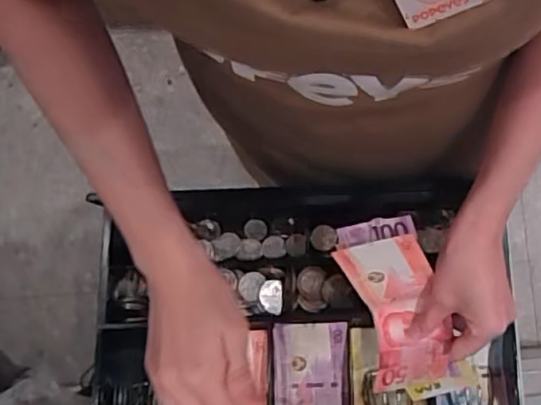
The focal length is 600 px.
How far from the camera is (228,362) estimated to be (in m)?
0.42

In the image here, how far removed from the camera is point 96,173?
44.6 cm

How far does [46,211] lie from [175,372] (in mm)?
1132

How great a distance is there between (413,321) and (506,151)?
165 millimetres

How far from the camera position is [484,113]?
450 mm

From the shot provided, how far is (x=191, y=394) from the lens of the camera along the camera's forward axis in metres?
0.41

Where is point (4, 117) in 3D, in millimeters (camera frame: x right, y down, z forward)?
(-598, -202, 1541)

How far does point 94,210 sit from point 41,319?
24.7cm

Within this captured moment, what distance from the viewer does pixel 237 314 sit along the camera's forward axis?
42.7 cm

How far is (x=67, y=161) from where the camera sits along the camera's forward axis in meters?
1.48

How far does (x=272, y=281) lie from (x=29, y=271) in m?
1.00

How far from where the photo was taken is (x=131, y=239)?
44.2 cm

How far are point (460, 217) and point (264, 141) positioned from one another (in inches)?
7.61

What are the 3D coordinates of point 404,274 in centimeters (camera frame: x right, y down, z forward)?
(10.8, 5.8, 46.9)

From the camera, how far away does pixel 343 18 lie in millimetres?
244

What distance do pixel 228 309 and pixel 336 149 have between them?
6.56 inches

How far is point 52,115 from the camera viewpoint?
0.44m

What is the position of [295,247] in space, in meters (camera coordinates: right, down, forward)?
(0.028, 0.043, 0.586)
